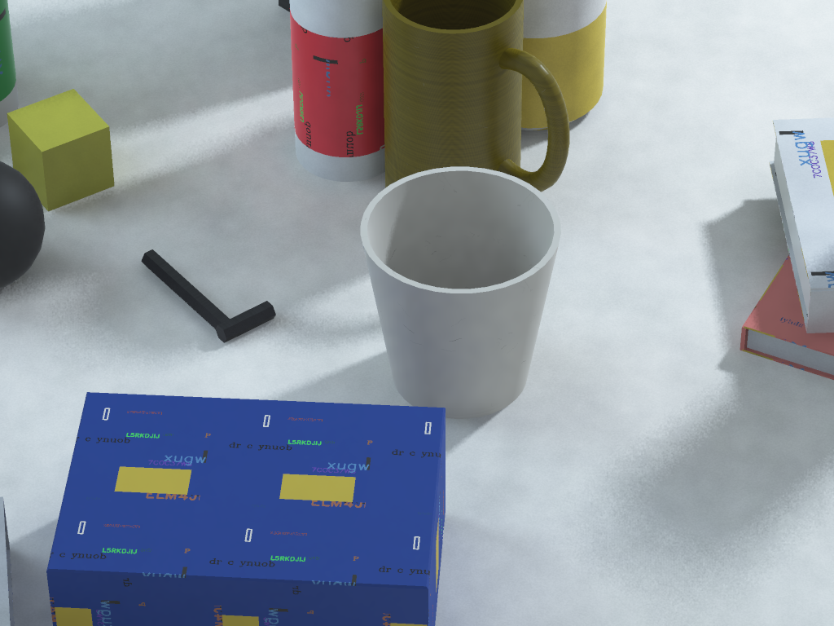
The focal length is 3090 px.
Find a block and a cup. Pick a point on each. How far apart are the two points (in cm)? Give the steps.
Block: at (61, 148), depth ≈ 146.0 cm
Cup: at (455, 249), depth ≈ 138.6 cm
Offset across the image ≈ 19.2 cm
Depth offset = 146.0 − 138.6 = 7.4 cm
Straight-line distance = √(offset across the image² + depth offset²) = √(19.2² + 7.4²) = 20.6 cm
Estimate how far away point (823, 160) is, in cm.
143.9
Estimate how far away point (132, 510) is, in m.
1.235
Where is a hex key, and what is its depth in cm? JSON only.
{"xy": [204, 306], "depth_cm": 141.3}
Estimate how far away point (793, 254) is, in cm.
142.6
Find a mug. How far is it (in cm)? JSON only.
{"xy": [463, 90], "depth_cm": 141.3}
